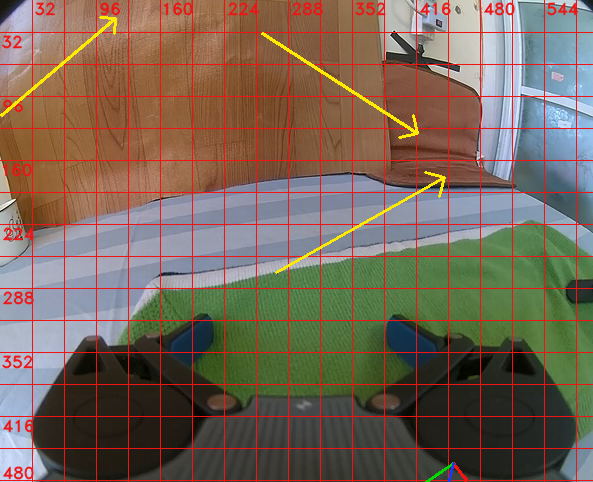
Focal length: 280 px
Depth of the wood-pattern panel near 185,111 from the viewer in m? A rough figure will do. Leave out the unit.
0.40
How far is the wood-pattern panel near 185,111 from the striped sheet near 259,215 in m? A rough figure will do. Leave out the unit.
0.24
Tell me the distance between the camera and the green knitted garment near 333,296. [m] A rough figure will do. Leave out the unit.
0.16
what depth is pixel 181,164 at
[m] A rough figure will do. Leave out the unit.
0.44
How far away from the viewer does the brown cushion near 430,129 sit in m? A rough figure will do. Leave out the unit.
0.54
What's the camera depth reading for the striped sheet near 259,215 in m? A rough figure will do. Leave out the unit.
0.35
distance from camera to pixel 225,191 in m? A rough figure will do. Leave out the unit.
0.46
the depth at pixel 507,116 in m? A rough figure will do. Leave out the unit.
0.51
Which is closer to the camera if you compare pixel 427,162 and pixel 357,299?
pixel 357,299
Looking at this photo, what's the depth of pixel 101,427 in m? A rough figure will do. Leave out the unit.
0.04
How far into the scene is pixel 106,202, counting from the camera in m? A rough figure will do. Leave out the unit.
0.42
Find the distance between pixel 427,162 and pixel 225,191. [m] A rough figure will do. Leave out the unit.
0.44
